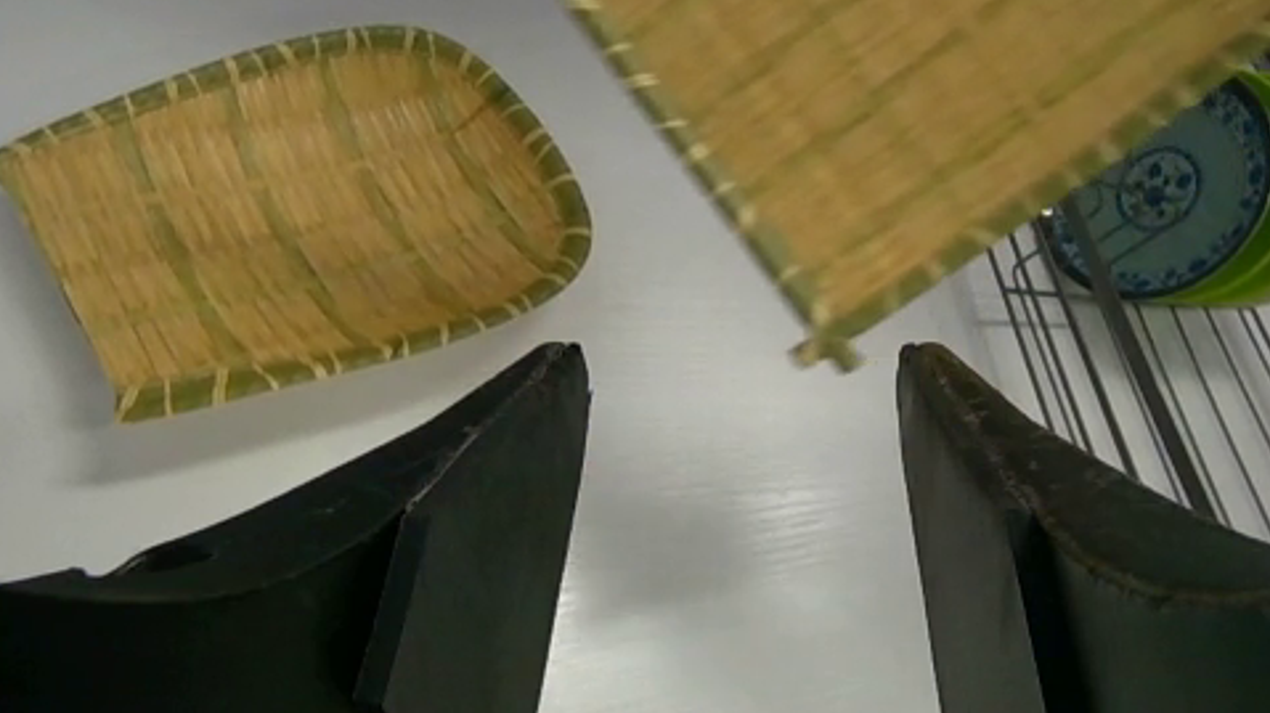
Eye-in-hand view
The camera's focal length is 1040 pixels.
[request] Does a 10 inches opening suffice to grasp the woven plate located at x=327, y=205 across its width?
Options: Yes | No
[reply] Yes
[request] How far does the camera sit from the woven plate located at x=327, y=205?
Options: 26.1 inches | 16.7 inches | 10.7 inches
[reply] 16.7 inches
